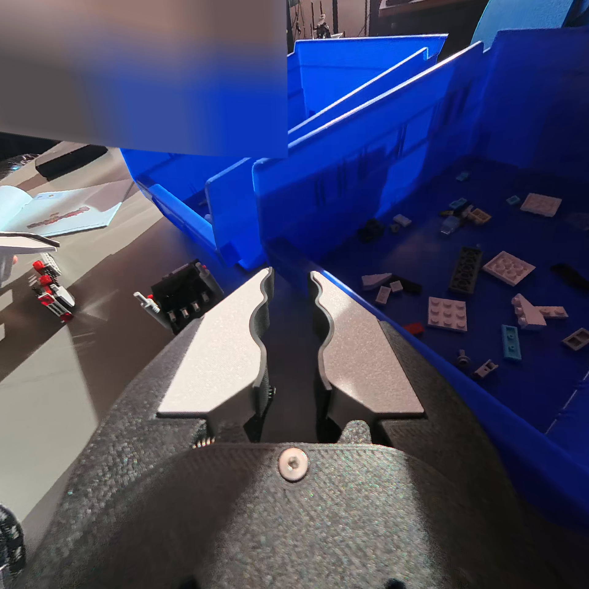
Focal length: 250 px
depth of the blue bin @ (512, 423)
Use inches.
about 3.9 inches

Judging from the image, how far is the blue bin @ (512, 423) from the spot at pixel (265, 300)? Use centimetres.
about 11.1 centimetres

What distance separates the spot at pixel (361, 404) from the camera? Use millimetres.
about 66 millimetres

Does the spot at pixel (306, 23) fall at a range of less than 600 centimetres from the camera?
yes

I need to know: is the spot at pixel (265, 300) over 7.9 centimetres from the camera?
yes

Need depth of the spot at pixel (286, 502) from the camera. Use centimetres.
about 4.5 centimetres

